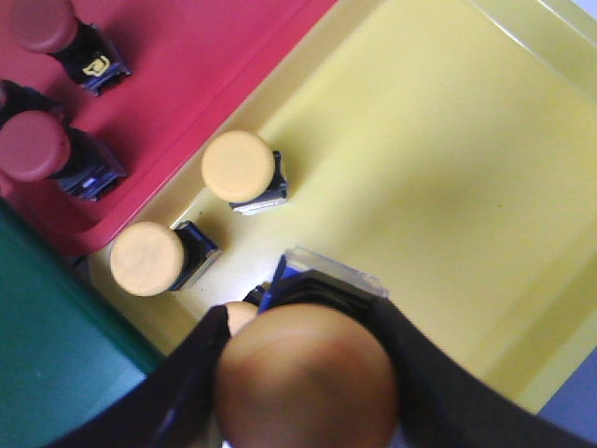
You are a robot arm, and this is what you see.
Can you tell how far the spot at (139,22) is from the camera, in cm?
The spot at (139,22) sits about 33.3 centimeters away.

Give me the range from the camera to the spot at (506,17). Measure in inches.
About 12.2 inches.

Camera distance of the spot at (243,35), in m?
Estimated at 0.327 meters.

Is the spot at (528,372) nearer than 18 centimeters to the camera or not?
Nope

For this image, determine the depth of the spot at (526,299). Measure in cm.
29.5 centimeters or so.

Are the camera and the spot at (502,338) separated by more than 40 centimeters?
Nope

